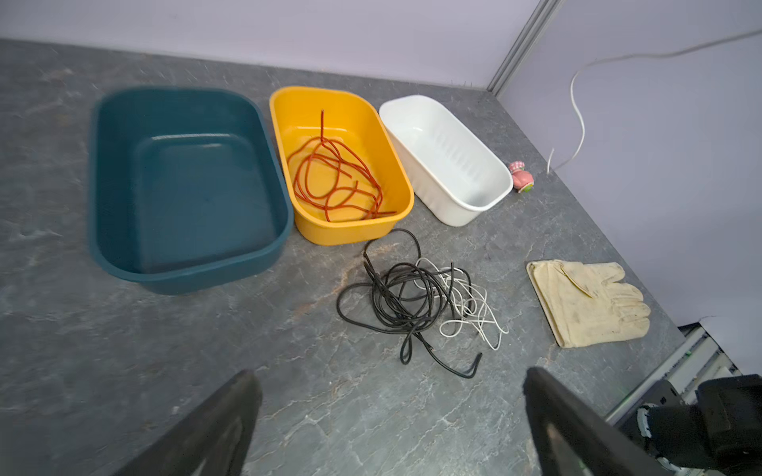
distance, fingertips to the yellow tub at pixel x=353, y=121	447 millimetres
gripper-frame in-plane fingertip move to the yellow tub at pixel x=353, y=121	51 millimetres to the left; 42 millimetres up
